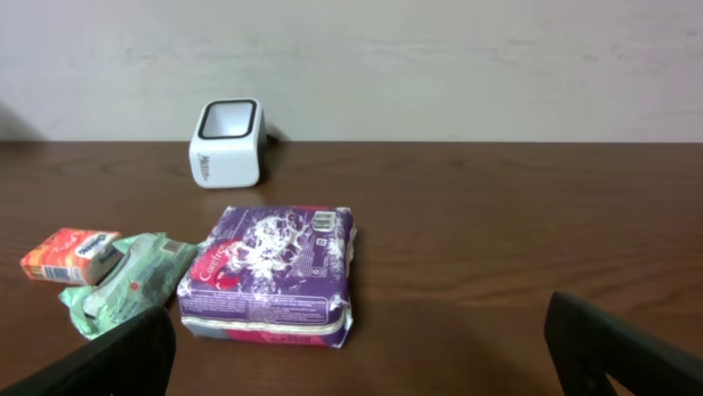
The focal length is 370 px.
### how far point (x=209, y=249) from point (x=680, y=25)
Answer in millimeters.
635 millimeters

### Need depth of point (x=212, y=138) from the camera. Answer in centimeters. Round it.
47 centimeters

